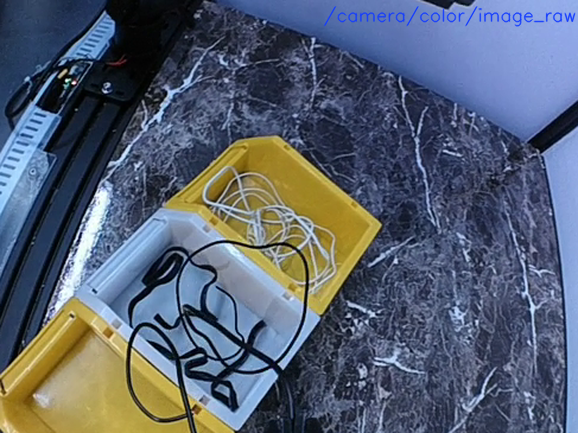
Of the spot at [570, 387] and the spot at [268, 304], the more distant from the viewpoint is the spot at [570, 387].
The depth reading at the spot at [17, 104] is 40.7 cm.
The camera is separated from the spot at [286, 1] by 62.2 cm.
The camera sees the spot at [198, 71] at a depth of 51.7 cm.
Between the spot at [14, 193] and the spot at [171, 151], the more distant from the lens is the spot at [171, 151].
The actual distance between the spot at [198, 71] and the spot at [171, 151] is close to 13.7 cm.
